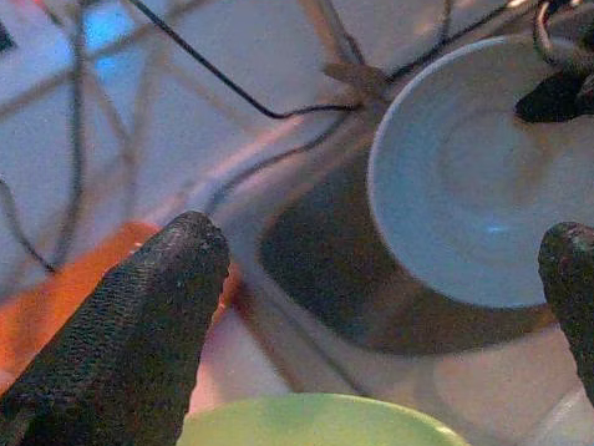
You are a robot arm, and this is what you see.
what depth is the surface at column 585, row 172 at Answer: Roughly 28.6 cm
closest to cam between the surface at column 468, row 223 and the surface at column 340, row 77? Answer: The surface at column 468, row 223
More than 90 cm between the camera and the surface at column 108, row 130? Answer: No
What is the true 3D distance from the surface at column 127, row 207 to the surface at column 585, row 172? Answer: Roughly 43.8 cm
